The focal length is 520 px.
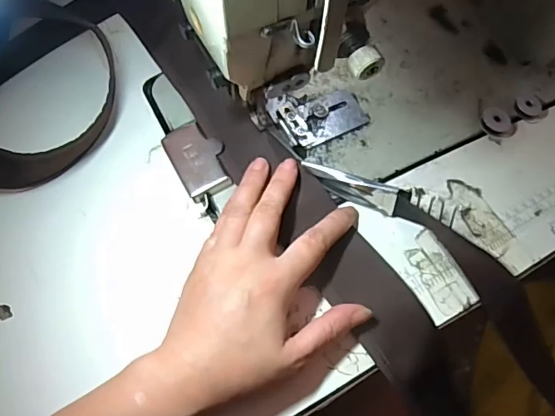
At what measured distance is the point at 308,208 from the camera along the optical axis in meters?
0.373

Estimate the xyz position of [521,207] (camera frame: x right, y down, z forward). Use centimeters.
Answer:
(19.5, -0.6, 38.5)

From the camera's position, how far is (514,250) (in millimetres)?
368

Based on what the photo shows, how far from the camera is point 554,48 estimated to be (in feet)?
1.380

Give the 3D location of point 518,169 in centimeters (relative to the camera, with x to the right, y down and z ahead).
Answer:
(19.9, -3.9, 40.0)

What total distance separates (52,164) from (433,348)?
0.314 metres

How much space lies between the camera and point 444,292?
354 mm

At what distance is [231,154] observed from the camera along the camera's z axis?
1.272 feet

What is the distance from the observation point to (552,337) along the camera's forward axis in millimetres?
1024

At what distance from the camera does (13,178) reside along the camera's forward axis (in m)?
0.363

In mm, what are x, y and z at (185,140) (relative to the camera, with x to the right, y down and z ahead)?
(-71, -53, 393)

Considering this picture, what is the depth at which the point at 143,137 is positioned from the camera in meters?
0.406

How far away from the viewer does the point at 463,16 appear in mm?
463
